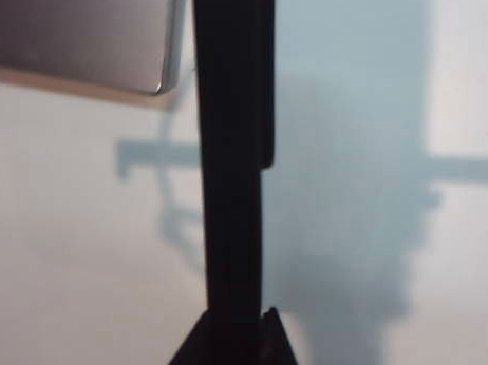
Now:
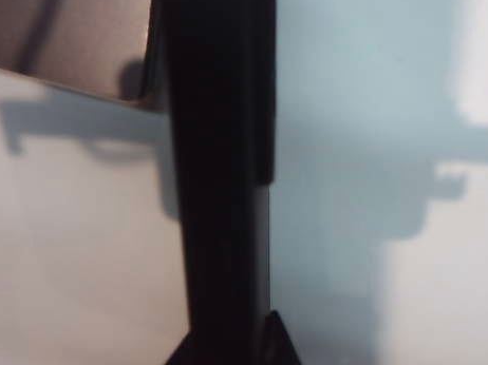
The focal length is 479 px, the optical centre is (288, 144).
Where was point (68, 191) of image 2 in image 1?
[111, 177]
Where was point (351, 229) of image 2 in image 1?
[306, 187]
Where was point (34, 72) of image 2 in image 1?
[96, 82]
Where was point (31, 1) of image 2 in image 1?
[97, 39]
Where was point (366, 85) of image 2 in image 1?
[302, 81]
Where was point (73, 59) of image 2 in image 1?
[120, 71]
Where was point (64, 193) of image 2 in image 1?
[108, 179]
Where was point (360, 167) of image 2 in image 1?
[306, 138]
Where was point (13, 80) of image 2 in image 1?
[79, 100]
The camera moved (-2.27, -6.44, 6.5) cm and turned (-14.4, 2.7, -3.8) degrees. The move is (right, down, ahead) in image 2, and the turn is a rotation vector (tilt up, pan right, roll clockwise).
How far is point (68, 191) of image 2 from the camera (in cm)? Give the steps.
Match in image 1: (111, 177)
Lens distortion: small
Without the rotation = (111, 177) rotated by (14.4, -2.7, 3.8) degrees = (84, 42)
Parallax in y = 42 - 191 = -149 px
Pixels from centre = 42 - 144 = -102 px
Depth = (focal length * move down - pixels from centre * move ahead) / parallax = (479 * (-6.44) - (-102) * 6.5) / (-149) = (-3084.76 - (-663)) / (-149) = -2421.76 / (-149) = 16.3 cm
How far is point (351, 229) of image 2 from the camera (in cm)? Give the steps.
Match in image 1: (306, 187)
Lens distortion: small
Without the rotation = (306, 187) rotated by (14.4, -2.7, 3.8) degrees = (284, 66)
Parallax in y = 66 - 229 = -163 px
Pixels from centre = 66 - 144 = -78 px
Depth = (focal length * move down - pixels from centre * move ahead) / parallax = (479 * (-6.44) - (-78) * 6.5) / (-163) = (-3084.76 - (-507)) / (-163) = -2577.76 / (-163) = 15.8 cm
